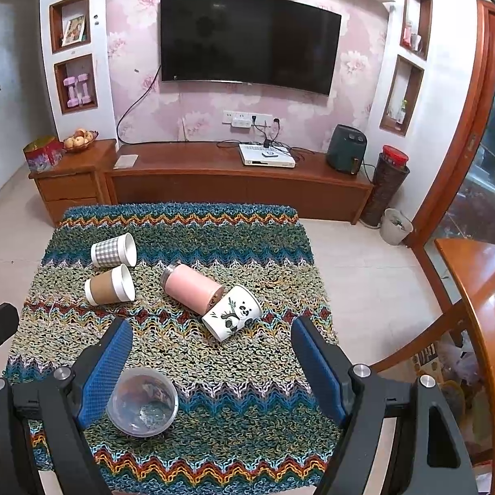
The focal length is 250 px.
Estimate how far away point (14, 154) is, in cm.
187.0
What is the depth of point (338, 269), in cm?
138.9
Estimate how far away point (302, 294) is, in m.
0.486
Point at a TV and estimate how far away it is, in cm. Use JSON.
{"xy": [273, 48], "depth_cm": 108.4}
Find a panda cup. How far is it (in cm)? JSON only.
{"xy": [237, 307], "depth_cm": 39.6}
